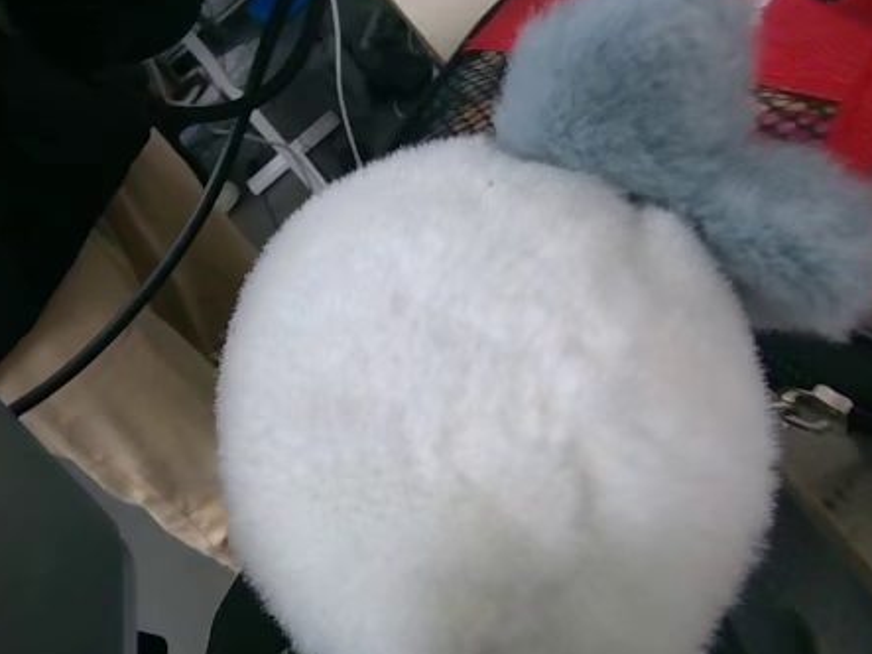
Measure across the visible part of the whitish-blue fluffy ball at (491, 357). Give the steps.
Actual size: about 4.7 cm
Endpoints: (265, 252), (775, 489)
Size in the image = sqrt((775 - 265)^2 + (489 - 252)^2) = 562 px
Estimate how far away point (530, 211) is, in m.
0.060
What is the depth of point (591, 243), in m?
0.059
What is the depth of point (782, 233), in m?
0.062
